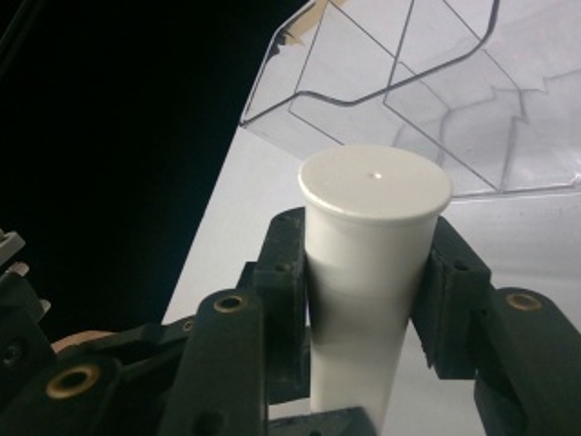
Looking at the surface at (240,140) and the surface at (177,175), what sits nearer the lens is the surface at (240,140).
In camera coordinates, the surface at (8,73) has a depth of 107.4 centimeters.
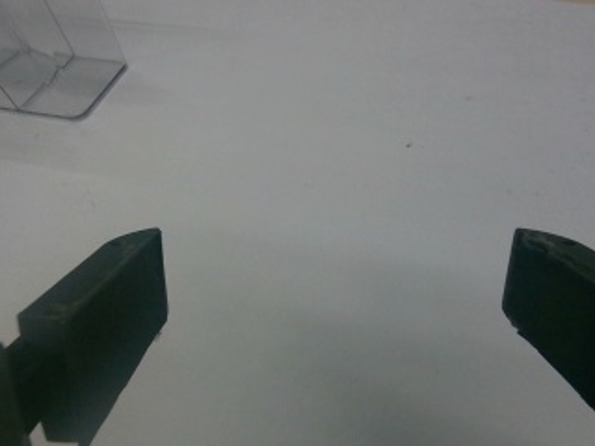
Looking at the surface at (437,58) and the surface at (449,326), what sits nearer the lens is the surface at (449,326).
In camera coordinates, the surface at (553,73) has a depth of 23.7 centimeters.
